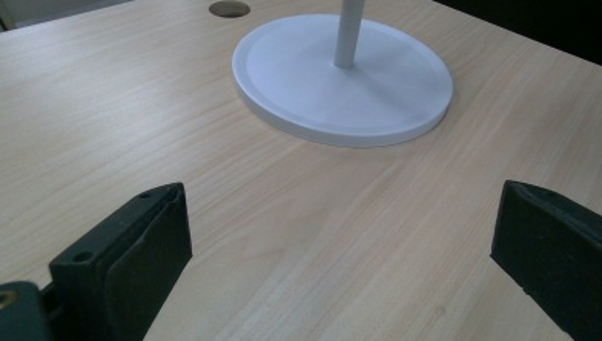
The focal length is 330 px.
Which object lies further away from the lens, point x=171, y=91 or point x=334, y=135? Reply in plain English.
Point x=171, y=91, I'd say.

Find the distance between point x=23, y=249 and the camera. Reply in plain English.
It's 18.8 cm away.

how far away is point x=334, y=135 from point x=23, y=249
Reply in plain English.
Around 20.3 cm.

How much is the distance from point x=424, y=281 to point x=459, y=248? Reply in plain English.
They're about 3.6 cm apart.

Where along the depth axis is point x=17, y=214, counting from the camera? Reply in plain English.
Approximately 20.2 cm.

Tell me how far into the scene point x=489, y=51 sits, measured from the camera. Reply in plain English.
Depth: 37.6 cm.

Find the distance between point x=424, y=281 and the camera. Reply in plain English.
Roughly 18.8 cm.

